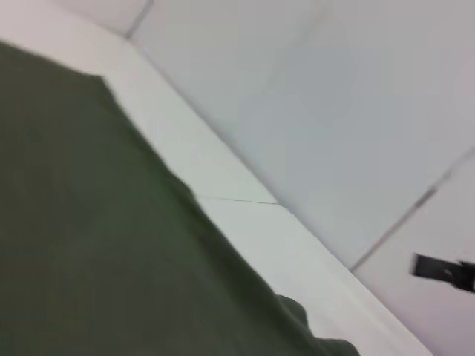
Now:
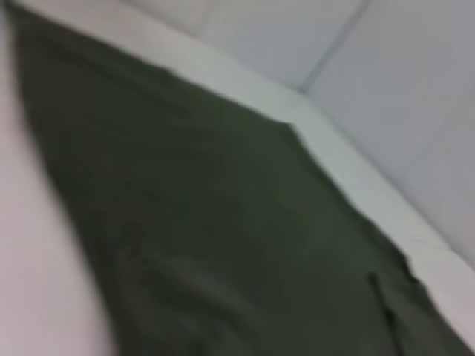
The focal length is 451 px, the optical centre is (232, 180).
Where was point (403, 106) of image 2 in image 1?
[232, 56]
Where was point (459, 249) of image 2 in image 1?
[288, 203]
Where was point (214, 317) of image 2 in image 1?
out of view
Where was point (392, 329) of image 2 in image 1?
[203, 322]
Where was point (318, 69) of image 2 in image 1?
[142, 12]
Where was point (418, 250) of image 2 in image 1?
[246, 211]
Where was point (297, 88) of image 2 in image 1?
[121, 34]
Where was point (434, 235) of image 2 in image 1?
[265, 191]
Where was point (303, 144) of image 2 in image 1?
[119, 100]
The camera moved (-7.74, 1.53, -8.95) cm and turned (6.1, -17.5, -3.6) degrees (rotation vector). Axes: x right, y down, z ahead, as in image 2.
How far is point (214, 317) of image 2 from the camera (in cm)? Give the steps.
Same point in image 1: out of view, so can't triangulate
Depth by eye: about 30.6 cm
